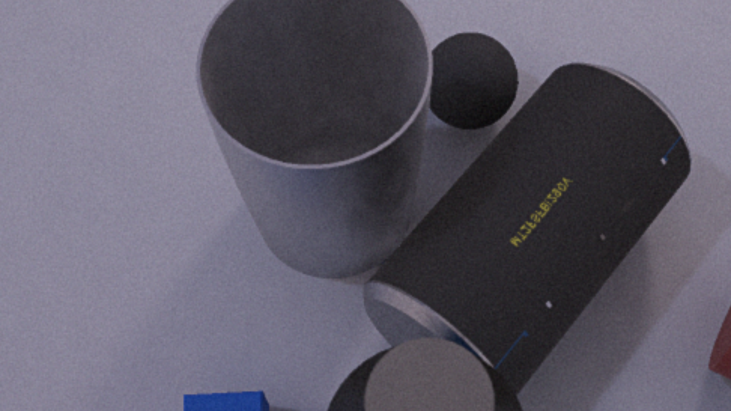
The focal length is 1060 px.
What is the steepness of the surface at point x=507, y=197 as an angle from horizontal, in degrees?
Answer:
about 15°
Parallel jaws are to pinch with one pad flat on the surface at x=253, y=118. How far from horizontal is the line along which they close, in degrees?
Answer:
about 3°
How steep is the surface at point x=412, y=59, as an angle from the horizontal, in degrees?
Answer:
about 88°
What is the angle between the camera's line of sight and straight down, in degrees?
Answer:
about 24°
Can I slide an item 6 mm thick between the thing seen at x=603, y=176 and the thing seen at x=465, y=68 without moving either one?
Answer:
yes
